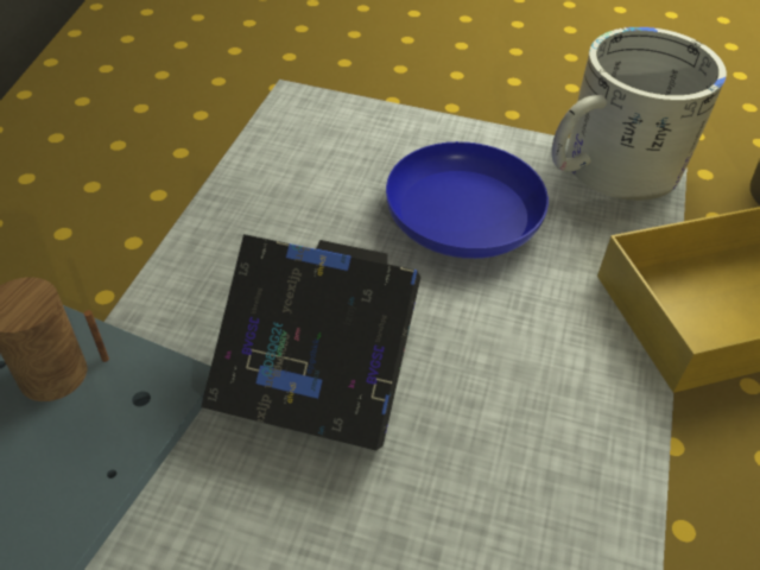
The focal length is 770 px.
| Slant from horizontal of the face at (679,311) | 0 degrees |
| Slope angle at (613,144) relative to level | 89 degrees |
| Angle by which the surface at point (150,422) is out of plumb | 90 degrees |
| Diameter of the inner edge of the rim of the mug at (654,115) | 8.9 cm |
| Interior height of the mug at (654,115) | 9.2 cm |
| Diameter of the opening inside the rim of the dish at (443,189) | 11.7 cm |
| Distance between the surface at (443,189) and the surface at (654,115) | 16.2 cm |
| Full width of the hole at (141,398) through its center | 1.1 cm |
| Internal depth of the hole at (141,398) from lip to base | 0.8 cm |
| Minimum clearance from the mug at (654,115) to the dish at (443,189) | 1.5 cm |
